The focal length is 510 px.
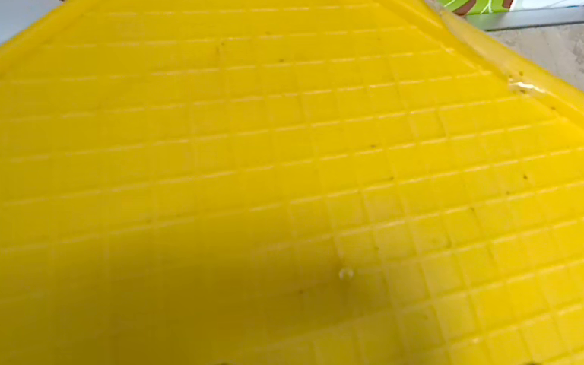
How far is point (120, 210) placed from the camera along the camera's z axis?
0.399 ft

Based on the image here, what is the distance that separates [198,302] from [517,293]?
75mm

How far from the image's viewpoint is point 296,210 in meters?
0.126

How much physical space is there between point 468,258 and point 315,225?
3.9cm

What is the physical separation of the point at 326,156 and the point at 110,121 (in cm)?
5.2

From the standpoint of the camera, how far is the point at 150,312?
0.371 feet

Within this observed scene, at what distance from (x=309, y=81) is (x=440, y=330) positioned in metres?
0.070

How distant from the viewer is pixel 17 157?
124 millimetres

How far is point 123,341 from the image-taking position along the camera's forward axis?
110 millimetres

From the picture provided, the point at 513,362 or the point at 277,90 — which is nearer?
the point at 513,362

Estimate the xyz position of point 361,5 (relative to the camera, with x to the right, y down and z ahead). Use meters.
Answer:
(0.023, -0.054, 0.159)

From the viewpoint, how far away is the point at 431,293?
0.121 metres

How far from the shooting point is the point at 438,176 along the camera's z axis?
13.4cm

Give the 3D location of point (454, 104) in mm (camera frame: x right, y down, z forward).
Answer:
(49, -22, 145)

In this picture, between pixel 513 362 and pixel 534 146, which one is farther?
pixel 534 146

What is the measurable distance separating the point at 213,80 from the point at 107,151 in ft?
0.100

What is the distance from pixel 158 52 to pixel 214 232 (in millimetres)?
51

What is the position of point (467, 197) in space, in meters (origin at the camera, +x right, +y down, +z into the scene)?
(0.047, 0.004, 0.133)

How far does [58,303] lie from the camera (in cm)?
11.2

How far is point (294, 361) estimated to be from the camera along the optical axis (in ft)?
0.368

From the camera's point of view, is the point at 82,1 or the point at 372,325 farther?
the point at 82,1
